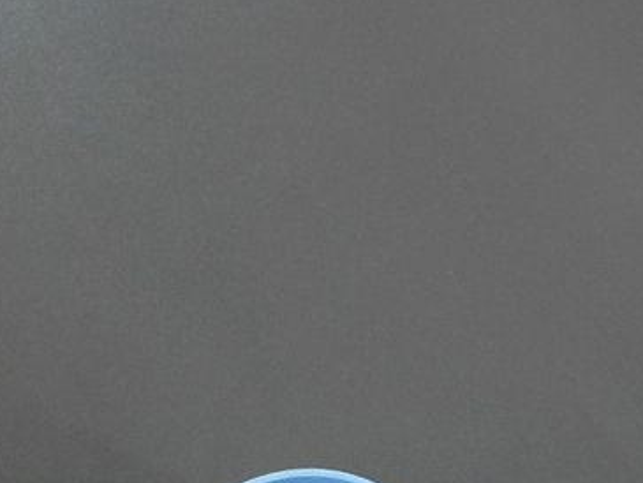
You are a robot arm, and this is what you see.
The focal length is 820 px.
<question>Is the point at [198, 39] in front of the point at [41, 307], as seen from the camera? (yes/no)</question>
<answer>no</answer>
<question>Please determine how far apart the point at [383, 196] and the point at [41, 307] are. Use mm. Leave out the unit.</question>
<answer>121</answer>
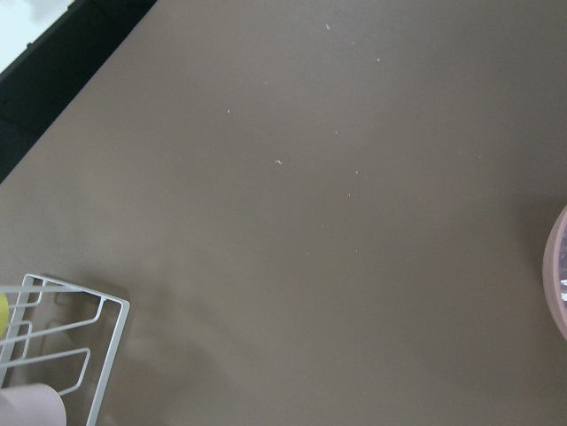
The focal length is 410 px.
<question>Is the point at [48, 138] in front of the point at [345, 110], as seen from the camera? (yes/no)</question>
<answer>no</answer>
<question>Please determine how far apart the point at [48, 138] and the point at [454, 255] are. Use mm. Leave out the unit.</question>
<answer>489</answer>
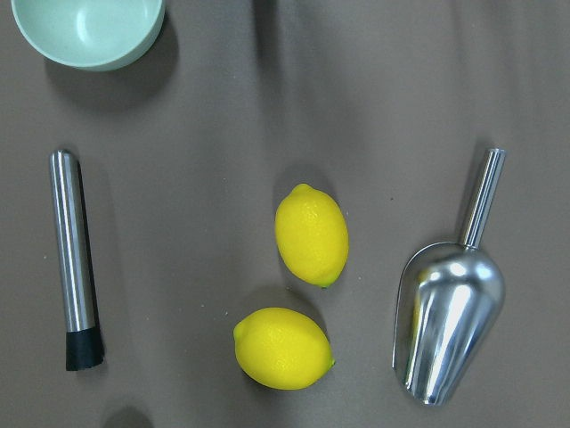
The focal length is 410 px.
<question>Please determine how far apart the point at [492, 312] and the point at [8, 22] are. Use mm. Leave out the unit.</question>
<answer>550</answer>
